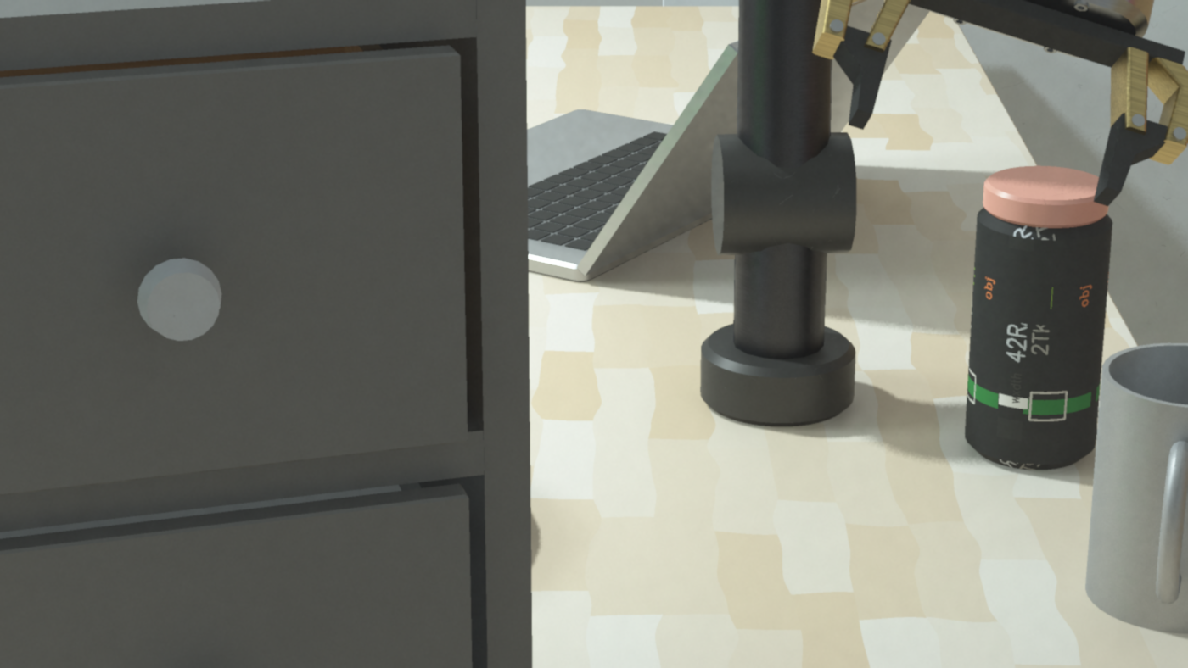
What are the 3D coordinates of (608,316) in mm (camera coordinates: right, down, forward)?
(9, -11, 1553)

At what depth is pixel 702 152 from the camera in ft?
5.24

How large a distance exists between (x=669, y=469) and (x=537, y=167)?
52.4 cm

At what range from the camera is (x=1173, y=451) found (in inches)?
43.72

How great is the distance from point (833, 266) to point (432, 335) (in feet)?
2.60

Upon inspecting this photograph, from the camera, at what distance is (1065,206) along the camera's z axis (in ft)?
4.18

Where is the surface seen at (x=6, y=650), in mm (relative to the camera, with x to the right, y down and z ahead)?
(-206, 111, 874)

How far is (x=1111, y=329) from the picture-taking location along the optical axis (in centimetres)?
153.2

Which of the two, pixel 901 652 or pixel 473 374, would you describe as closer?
pixel 473 374

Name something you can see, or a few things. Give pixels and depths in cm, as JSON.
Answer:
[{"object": "mug", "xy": [1141, 490], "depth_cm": 114.0}]

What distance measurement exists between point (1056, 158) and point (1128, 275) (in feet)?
0.48

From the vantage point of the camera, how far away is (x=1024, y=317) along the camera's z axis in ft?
4.25

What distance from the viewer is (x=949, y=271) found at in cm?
163.3

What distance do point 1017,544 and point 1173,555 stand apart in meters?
0.15

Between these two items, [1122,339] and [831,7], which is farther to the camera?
[1122,339]

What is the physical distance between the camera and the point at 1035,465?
4.348 ft

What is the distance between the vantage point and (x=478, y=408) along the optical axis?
3.007 feet

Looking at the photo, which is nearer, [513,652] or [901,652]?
[513,652]
